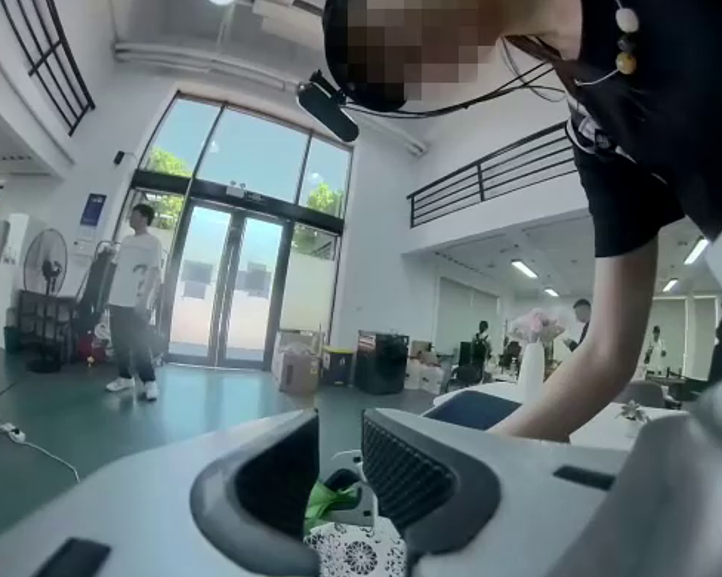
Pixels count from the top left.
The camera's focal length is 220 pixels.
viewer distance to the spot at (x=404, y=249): 413.7 cm
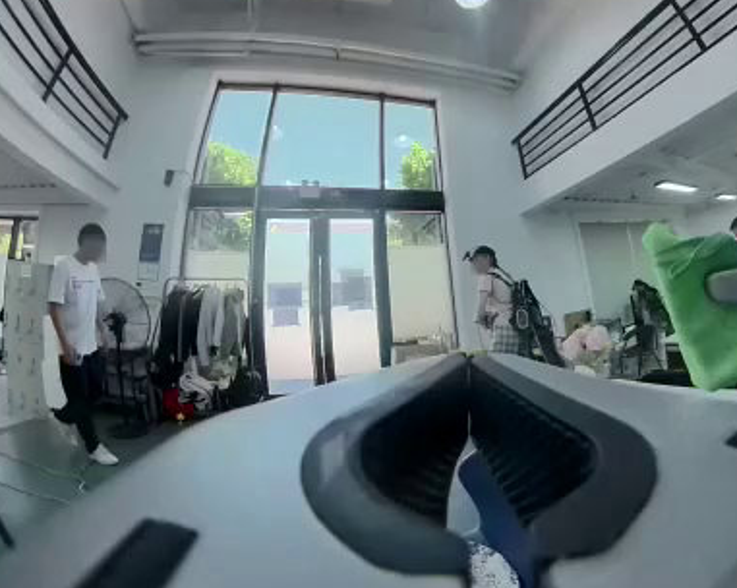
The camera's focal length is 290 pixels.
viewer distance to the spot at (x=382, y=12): 308.3 cm
